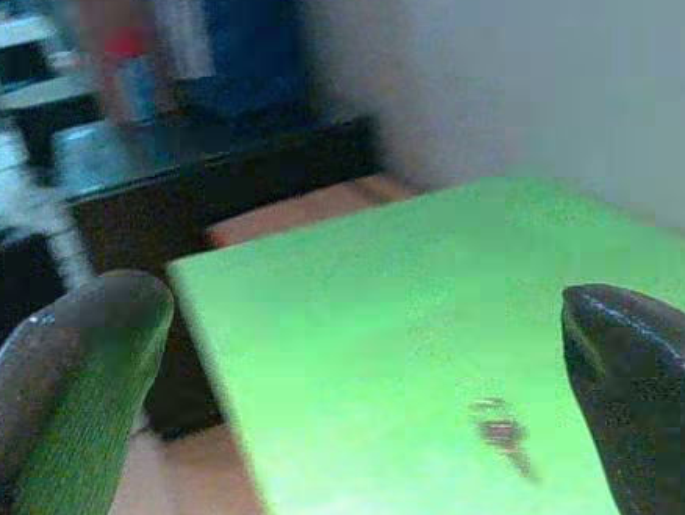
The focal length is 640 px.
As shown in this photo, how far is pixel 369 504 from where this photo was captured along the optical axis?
0.382m

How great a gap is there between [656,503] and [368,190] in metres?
0.956

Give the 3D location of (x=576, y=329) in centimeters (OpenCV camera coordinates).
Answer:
(3.5, 1.1, 9.8)

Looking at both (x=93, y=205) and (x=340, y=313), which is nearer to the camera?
(x=340, y=313)

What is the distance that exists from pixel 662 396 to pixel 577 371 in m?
0.019

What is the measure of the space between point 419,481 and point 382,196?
0.648 metres

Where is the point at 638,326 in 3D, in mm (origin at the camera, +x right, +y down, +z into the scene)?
(37, 9, 82)

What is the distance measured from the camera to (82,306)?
80 millimetres

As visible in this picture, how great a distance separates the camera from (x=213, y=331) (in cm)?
55.8

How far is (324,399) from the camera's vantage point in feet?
1.533

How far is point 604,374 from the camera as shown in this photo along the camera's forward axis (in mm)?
89

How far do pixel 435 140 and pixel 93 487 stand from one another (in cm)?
89.2

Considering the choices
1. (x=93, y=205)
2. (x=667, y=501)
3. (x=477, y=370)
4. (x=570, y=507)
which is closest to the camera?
(x=667, y=501)

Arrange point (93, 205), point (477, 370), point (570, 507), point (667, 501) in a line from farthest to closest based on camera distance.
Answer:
point (93, 205) > point (477, 370) > point (570, 507) > point (667, 501)

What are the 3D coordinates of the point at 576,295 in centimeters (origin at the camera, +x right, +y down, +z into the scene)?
(3.6, 0.6, 10.0)

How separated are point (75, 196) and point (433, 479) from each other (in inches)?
28.78

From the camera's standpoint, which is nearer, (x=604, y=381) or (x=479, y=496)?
(x=604, y=381)

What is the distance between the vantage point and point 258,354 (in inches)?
20.54

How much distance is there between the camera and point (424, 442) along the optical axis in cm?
42.0

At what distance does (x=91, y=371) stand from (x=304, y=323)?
48.7cm

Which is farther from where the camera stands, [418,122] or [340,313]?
[418,122]

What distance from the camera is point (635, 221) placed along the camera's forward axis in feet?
2.142

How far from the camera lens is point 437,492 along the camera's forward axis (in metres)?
0.384
